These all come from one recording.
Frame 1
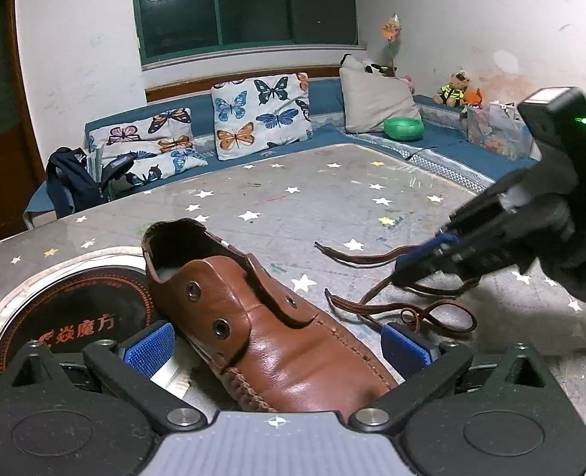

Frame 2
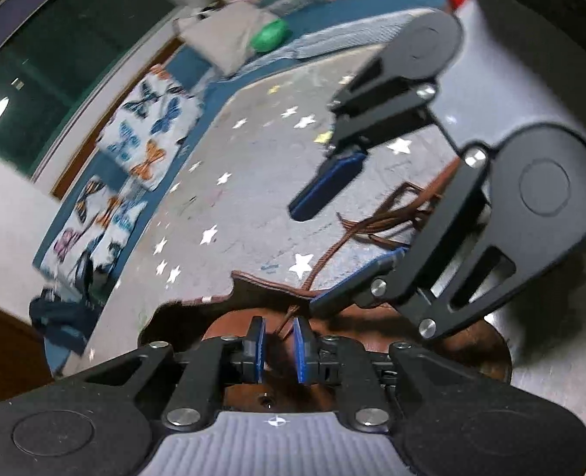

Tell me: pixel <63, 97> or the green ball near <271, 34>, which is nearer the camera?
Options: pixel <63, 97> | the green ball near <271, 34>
the green ball near <271, 34>
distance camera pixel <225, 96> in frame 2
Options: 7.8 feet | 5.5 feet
5.5 feet
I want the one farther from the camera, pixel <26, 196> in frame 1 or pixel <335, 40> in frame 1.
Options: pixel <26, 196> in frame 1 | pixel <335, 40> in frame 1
pixel <335, 40> in frame 1
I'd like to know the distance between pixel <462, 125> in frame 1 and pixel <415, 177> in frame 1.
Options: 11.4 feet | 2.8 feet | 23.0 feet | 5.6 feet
5.6 feet
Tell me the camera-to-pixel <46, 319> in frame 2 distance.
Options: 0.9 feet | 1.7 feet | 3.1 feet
3.1 feet
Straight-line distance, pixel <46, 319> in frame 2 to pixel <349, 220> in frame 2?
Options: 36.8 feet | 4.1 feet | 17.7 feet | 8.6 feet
4.1 feet
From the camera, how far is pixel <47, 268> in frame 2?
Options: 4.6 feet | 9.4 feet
4.6 feet
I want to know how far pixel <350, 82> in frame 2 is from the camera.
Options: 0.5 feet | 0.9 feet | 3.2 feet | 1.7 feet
0.5 feet
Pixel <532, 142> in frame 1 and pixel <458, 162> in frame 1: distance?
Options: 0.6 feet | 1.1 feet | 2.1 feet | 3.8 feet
2.1 feet
